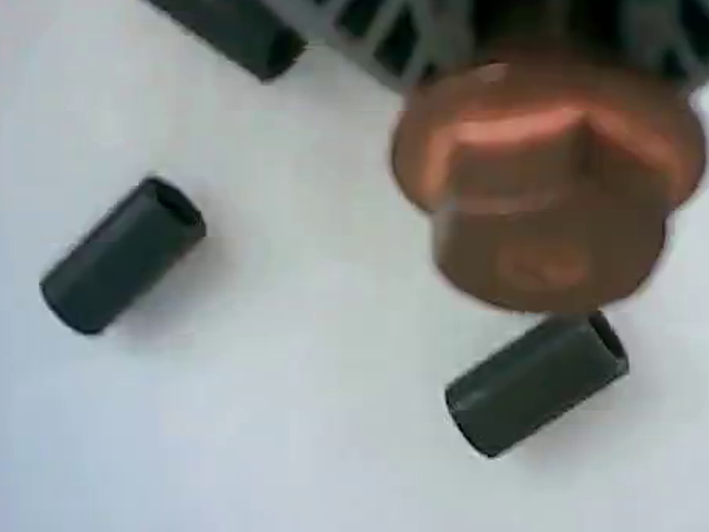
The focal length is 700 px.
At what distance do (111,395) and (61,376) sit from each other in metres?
0.021

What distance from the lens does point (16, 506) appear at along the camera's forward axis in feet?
0.922

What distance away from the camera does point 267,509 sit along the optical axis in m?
0.298

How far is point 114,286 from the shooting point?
26.4cm

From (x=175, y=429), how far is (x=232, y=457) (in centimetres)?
2.7

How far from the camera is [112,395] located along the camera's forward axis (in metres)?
0.292

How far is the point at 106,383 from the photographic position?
0.293 m

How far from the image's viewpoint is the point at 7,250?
0.955 ft

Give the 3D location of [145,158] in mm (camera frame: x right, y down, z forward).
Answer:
(-89, -46, 303)

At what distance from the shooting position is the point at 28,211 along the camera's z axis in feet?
0.964

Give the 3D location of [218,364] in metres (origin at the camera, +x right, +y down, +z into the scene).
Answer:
(-0.058, 0.042, 0.302)

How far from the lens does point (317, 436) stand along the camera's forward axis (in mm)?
305

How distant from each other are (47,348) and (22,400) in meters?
0.022

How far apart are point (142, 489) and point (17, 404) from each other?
60 millimetres
